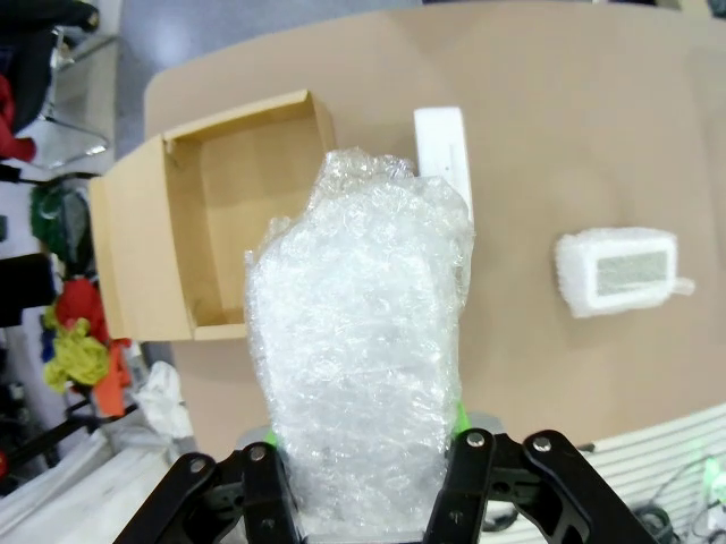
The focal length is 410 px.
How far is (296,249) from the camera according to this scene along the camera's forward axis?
0.10m

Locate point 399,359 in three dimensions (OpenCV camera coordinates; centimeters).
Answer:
(0.8, 2.0, 10.2)

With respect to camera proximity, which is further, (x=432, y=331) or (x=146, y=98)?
(x=146, y=98)

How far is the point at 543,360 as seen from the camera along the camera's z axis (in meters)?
0.47

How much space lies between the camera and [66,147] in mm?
1528

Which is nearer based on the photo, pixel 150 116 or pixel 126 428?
pixel 150 116

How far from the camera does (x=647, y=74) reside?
41.0 centimetres

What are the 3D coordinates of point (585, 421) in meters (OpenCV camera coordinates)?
(0.292, 0.190, 0.472)

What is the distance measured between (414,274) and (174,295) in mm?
407

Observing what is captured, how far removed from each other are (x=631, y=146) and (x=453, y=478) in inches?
20.02

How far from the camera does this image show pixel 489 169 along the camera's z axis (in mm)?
457

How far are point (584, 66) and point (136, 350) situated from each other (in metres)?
1.71

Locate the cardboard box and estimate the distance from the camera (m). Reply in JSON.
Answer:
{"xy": [216, 215], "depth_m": 0.503}

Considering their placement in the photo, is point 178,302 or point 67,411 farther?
point 67,411

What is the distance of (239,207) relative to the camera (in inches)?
19.63

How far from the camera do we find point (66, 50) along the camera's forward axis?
1486 millimetres

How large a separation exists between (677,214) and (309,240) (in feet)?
1.76

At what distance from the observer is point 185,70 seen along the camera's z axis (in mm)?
496
